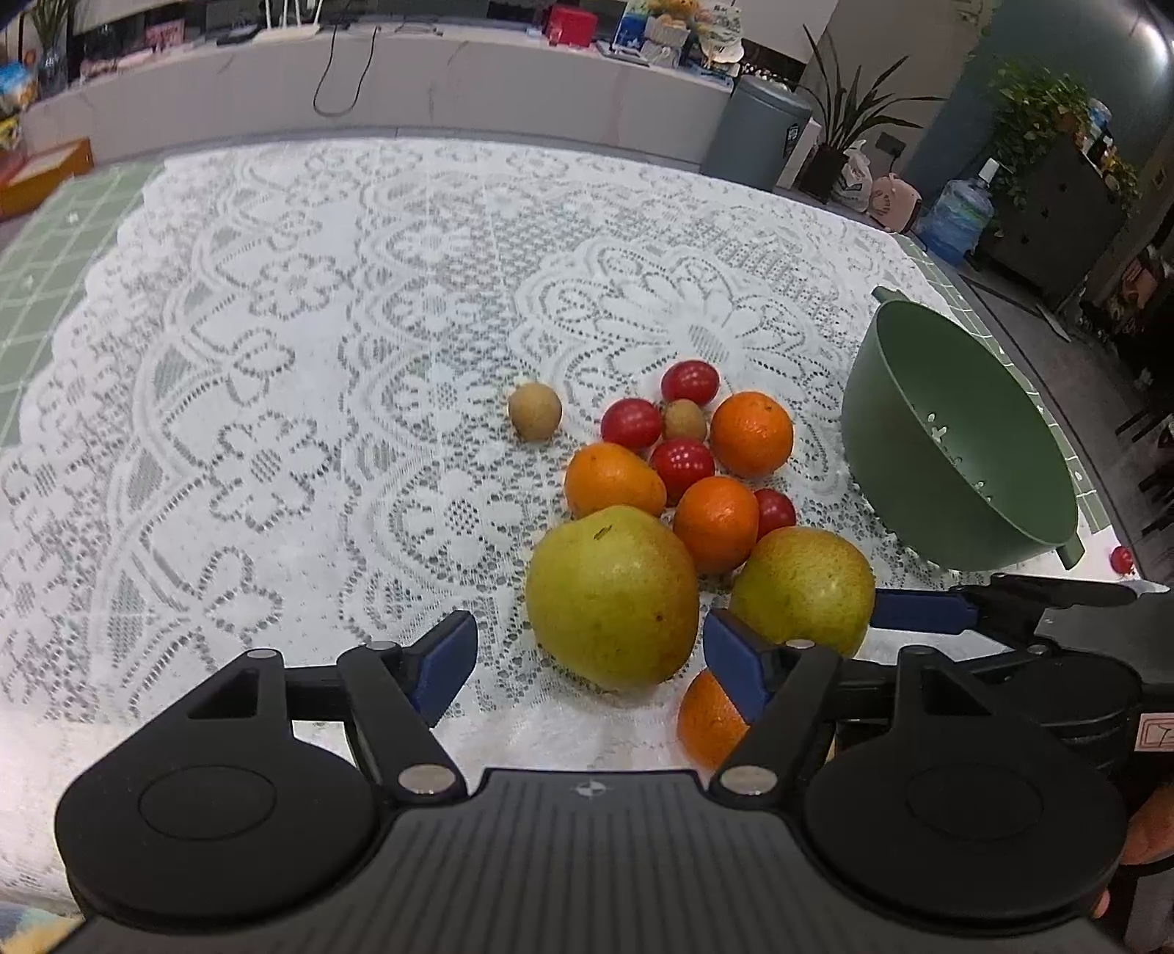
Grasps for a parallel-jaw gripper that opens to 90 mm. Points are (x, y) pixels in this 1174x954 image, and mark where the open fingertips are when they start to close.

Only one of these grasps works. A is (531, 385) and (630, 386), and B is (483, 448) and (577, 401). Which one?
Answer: B

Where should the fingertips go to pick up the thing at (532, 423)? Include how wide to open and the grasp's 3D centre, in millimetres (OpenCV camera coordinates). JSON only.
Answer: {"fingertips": [[485, 411], [577, 437]], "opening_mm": 47, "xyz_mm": [-28, -32, 269]}

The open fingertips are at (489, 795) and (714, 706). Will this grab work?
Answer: No

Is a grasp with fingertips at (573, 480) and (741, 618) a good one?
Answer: No

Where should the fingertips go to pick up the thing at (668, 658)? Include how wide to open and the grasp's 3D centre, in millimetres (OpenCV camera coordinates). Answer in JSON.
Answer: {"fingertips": [[515, 534], [699, 685]], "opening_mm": 90, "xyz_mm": [6, 45, 200]}

